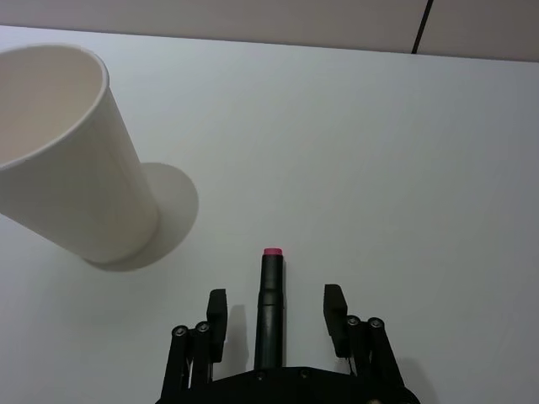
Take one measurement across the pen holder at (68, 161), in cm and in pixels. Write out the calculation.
True size ≈ 12.0 cm
Edge pixels: (79, 47), (79, 255)
Size in pixels = 255 - 47 = 208 px
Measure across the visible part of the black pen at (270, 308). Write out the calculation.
True size ≈ 1.5 cm
Edge pixels: (258, 308), (284, 310)
Size in pixels = √((284 - 258)² + (310 - 308)²) = 26 px
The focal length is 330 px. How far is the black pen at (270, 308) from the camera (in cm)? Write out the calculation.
Distance from the camera = focal length · true size / size in pixels = 330 · 1.5 / 26 = 19.0 cm
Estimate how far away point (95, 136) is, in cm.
14.7
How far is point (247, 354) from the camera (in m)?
0.198
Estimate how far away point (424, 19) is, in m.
0.305
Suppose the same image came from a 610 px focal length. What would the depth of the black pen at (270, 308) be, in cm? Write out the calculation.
Distance from the camera = focal length · true size / size in pixels = 610 · 1.5 / 26 = 35.2 cm
